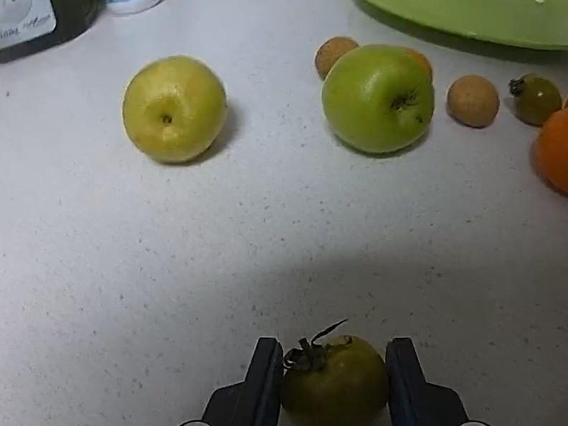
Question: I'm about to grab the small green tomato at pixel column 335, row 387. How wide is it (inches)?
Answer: It measures about 1.1 inches.

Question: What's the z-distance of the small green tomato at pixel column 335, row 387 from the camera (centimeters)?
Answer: I'd estimate 10.2 centimeters.

